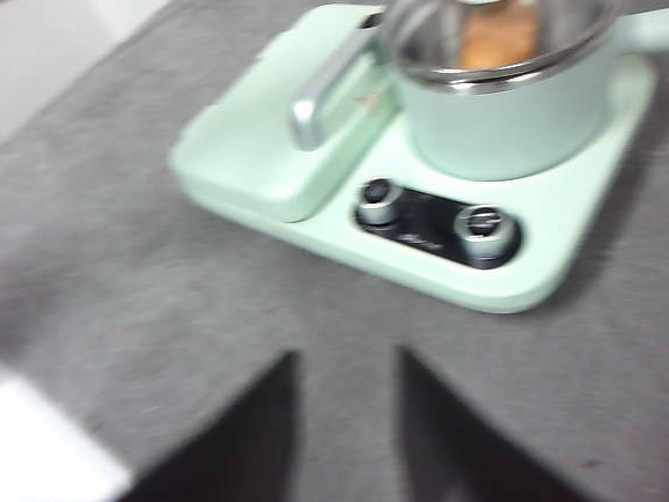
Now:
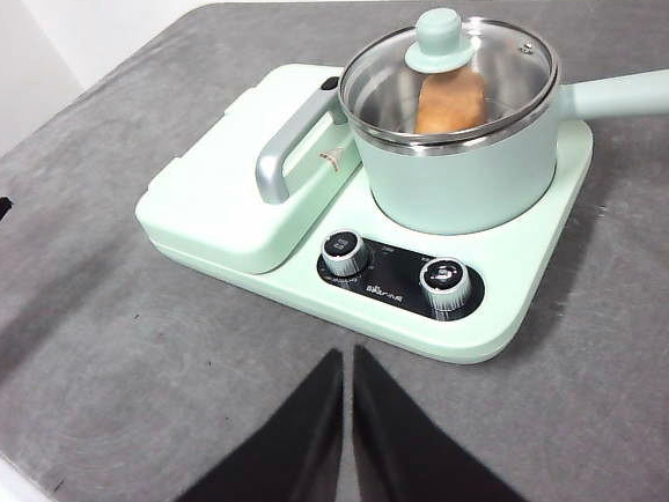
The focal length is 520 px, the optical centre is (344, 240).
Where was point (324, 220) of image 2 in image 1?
[360, 166]
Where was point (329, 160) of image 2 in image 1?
[366, 104]
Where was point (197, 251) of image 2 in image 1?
[229, 199]
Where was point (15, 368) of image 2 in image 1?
[57, 313]
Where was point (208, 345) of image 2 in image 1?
[242, 293]
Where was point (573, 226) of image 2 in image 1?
[624, 171]
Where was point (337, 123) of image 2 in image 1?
[376, 64]
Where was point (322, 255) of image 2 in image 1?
[356, 202]
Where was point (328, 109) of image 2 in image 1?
[367, 49]
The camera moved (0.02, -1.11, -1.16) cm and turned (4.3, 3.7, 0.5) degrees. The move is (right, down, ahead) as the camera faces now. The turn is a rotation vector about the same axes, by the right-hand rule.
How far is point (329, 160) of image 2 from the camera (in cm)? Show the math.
Match in image 1: (366, 104)
Lens distortion: small
With the camera's turn undone = (366, 104) rotated by (-4.3, -3.7, -0.5) degrees = (331, 145)
Disparity in y = 145 − 160 = -15 px
Pixels from centre = 145 − 240 = -95 px
Depth = (focal length × move down − pixels from centre × move ahead) ÷ disparity = (520 × (-1.11) − (-95) × (-1.16)) ÷ (-15) = (-577.2 − 110.2) ÷ (-15) = -687.4 ÷ (-15) = 45.8 cm
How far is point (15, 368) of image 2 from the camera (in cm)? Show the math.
Match in image 1: (57, 313)
Lens distortion: small
With the camera's turn undone = (57, 313) rotated by (-4.3, -3.7, -0.5) degrees = (8, 360)
Disparity in y = 360 − 368 = -8 px, too small to triangulate
Estimated depth ≈ 50.8 cm
